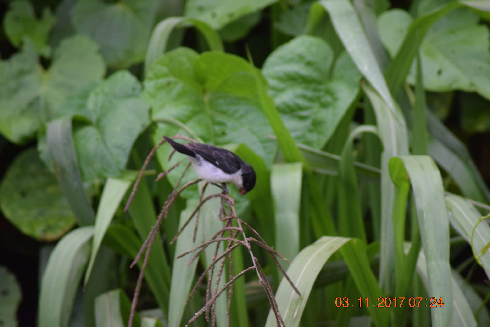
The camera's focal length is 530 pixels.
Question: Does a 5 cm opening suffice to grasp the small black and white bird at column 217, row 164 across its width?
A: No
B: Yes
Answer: B

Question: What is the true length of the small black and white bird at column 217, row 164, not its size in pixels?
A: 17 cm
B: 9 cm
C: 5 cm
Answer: B

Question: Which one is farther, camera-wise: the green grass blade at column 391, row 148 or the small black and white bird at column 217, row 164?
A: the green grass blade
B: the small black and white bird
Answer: A

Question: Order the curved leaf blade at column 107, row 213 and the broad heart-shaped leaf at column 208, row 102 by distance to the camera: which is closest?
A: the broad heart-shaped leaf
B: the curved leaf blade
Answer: B

